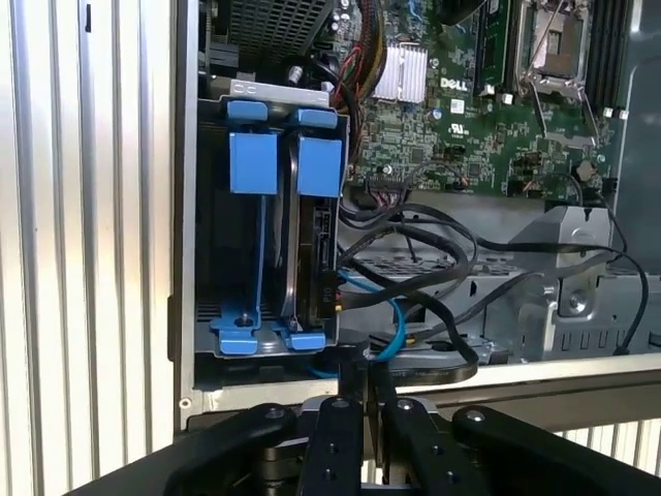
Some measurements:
Question: I want to know how far the surface at x=425, y=73 is from the camera. Answer in centimeters.
Answer: 33.4 centimeters

Question: Which is the more faraway one, the surface at x=122, y=319 or the blue carrier near x=318, y=166?
Answer: the surface at x=122, y=319

Question: Has the disk near x=318, y=259 got more than 30 centimeters of space between it and the camera?
Answer: no

